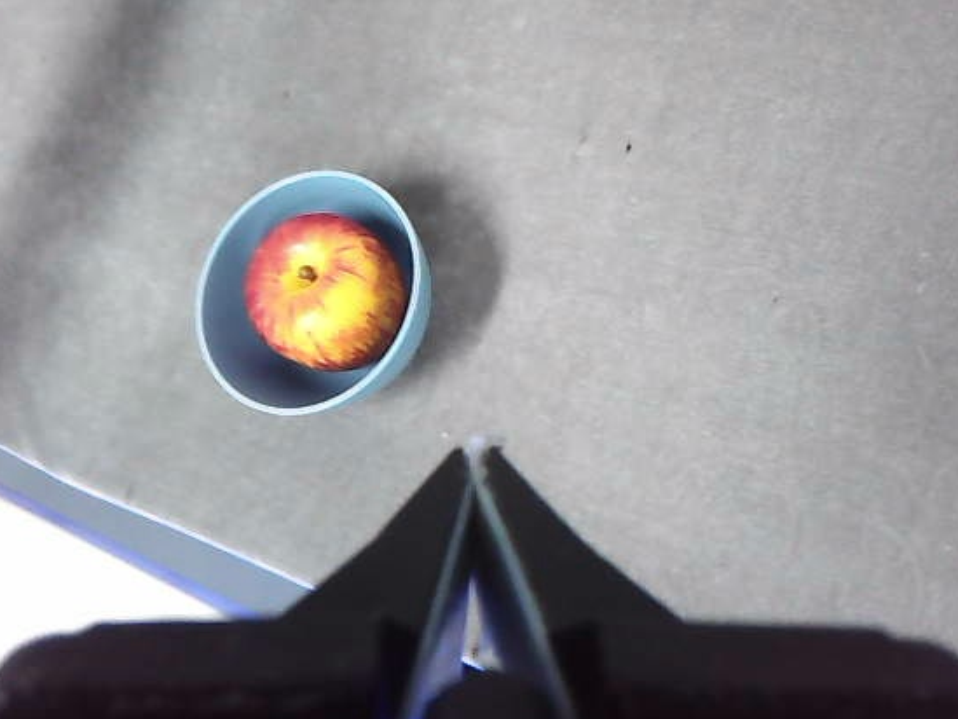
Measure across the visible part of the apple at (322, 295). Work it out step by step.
Physical span ≈ 7.2 cm
Opposite edges: (291, 359), (359, 223)
Span in the image = √((359 − 291)² + (359 − 223)²) = 152 px
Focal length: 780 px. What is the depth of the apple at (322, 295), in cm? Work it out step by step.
Distance = focal length × physical span ÷ span in the image = 780 × 7.2 ÷ 152 = 36.9 cm
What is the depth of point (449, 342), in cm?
40.5
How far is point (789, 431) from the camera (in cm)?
33.8
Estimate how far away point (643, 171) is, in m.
0.39
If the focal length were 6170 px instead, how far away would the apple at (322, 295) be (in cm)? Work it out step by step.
Distance = focal length × physical span ÷ span in the image = 6170 × 7.2 ÷ 152 = 292.3 cm
